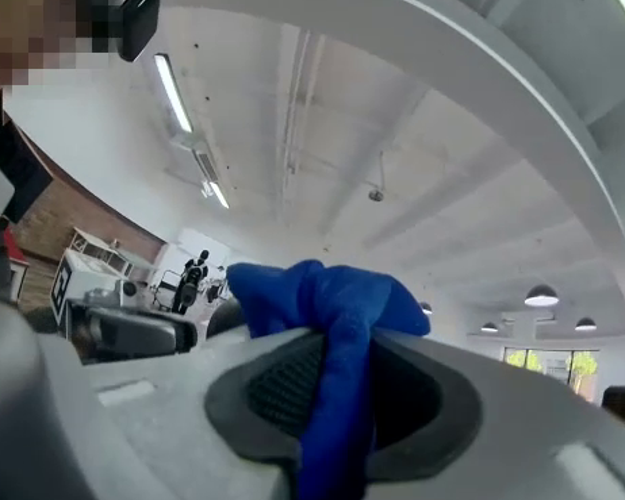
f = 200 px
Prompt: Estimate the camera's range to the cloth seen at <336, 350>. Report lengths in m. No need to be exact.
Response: 0.09 m

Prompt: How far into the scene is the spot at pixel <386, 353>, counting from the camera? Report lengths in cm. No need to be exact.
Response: 8 cm

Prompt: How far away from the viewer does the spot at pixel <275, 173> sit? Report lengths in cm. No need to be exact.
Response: 370 cm

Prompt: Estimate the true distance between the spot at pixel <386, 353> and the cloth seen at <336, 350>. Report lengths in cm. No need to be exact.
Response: 2 cm

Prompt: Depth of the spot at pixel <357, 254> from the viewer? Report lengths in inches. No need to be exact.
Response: 214 in

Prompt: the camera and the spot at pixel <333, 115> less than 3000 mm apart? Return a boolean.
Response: true

